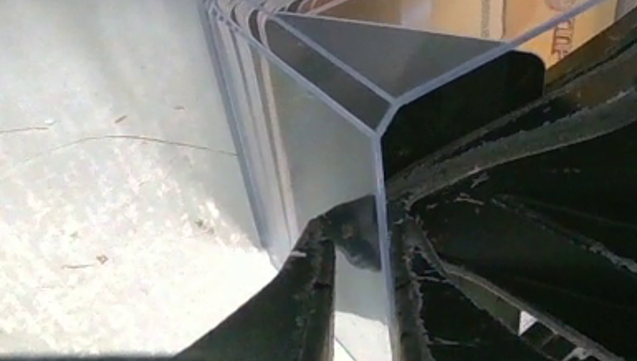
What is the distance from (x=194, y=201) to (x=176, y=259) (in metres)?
0.018

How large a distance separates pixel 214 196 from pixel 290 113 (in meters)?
0.051

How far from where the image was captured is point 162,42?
0.501 ft

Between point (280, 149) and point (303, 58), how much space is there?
0.104 feet

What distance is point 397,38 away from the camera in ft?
0.431

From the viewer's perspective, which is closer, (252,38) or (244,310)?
(244,310)

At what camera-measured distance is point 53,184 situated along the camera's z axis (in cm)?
15.6

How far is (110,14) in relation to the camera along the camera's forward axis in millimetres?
143

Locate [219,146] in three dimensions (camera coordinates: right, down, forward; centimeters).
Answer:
(-2.4, -0.9, 17.6)

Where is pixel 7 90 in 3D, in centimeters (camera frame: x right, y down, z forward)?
(-5.9, -1.7, 13.9)

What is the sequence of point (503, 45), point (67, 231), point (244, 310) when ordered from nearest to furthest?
point (244, 310) → point (503, 45) → point (67, 231)

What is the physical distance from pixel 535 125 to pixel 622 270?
0.098 ft

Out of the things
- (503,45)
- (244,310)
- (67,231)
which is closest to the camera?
(244,310)

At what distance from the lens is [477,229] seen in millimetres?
136

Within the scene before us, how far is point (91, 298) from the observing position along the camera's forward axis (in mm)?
178

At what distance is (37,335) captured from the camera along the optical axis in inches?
6.90

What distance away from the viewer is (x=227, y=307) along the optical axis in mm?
210

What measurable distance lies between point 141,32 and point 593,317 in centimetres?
10.5

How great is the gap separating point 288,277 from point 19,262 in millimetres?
79

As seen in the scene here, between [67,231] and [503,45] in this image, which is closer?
[503,45]

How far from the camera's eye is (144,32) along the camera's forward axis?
14.9 centimetres

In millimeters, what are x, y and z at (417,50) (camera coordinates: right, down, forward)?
(18, -24, 127)
